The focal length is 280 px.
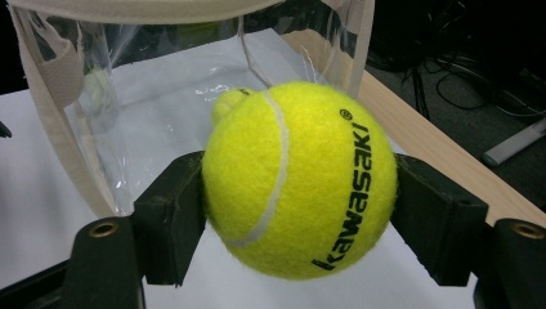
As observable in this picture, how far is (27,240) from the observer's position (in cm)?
25.5

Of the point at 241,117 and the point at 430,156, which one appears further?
the point at 430,156

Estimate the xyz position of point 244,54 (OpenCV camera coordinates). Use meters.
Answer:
(-0.046, -0.159, 0.448)

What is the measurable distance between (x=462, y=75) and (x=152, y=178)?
1751 mm

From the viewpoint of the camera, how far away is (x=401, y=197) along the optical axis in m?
0.088

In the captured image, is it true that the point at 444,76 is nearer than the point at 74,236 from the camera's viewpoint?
No

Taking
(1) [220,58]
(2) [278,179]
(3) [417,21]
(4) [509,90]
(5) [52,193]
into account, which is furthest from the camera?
(4) [509,90]

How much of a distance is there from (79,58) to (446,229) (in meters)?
0.180

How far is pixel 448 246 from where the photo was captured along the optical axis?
6.8cm

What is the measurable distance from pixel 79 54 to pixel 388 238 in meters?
0.286

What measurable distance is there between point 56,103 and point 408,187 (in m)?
0.164

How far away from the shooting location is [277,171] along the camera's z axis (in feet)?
0.230

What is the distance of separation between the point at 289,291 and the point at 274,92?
21.0 cm

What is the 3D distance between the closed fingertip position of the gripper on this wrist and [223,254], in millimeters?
176

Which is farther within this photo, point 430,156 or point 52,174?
point 430,156

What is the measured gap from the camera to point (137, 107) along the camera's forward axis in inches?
14.34

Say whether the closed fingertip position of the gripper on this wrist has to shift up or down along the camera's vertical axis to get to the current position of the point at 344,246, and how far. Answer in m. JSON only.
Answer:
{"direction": "down", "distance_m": 0.019}

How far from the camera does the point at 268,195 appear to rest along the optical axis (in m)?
0.071

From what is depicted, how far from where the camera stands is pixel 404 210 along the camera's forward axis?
0.281ft

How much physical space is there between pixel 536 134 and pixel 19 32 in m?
1.691

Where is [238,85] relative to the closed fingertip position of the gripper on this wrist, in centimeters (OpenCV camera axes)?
(-5.7, -10.5, 29.1)

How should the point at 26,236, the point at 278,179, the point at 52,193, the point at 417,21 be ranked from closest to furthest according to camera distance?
the point at 278,179 < the point at 26,236 < the point at 52,193 < the point at 417,21

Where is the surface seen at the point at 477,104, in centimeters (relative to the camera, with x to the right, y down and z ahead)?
(101.5, -24.4, 137.8)

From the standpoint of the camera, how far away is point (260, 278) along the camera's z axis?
0.246 metres

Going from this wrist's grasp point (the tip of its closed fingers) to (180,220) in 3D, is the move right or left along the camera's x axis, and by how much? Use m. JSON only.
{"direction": "left", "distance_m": 0.032}

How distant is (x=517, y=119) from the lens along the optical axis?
1328mm

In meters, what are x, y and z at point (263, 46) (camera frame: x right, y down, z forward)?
(-0.015, -0.178, 0.466)
